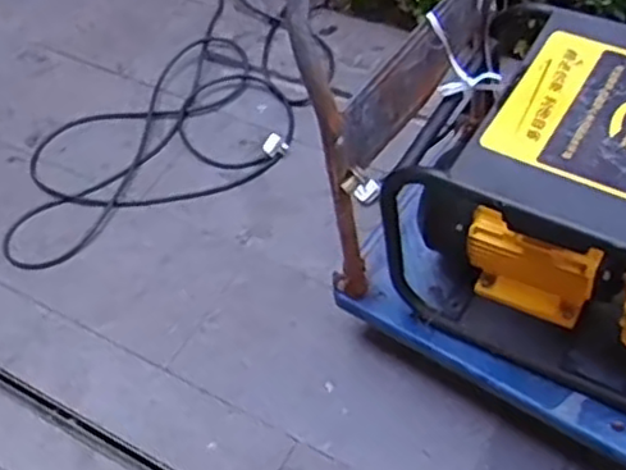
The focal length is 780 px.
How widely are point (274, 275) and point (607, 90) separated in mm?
738

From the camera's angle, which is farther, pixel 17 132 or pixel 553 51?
pixel 17 132

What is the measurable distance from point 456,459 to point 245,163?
30.84 inches

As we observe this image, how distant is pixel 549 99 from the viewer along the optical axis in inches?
41.10

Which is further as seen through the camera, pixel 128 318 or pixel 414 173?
pixel 128 318

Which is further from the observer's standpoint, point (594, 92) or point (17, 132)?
point (17, 132)

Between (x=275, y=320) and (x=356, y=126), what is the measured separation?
1.762 ft

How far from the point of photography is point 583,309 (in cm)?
119.5

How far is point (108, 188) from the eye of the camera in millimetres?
1718

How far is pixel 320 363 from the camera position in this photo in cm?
141.8

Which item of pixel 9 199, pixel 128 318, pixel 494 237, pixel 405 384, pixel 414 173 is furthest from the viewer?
pixel 9 199

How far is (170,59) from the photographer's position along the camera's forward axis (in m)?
1.909

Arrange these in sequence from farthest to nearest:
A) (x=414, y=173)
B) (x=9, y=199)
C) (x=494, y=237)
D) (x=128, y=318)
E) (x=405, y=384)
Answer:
(x=9, y=199) > (x=128, y=318) > (x=405, y=384) > (x=494, y=237) > (x=414, y=173)

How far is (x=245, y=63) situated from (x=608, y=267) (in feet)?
3.377

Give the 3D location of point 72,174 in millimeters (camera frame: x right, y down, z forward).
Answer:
(-528, -129, 1758)

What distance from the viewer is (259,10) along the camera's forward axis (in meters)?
1.926

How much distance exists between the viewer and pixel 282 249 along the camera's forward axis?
157.5 centimetres

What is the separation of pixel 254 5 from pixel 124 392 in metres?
0.998

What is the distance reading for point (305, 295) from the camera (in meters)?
1.507

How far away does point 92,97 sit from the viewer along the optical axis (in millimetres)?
1889

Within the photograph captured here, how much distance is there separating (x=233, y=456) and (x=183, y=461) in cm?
8.8

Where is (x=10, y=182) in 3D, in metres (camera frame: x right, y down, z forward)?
(-0.670, -0.113, 1.781)

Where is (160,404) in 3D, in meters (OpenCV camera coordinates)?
(-0.277, 0.309, 1.420)
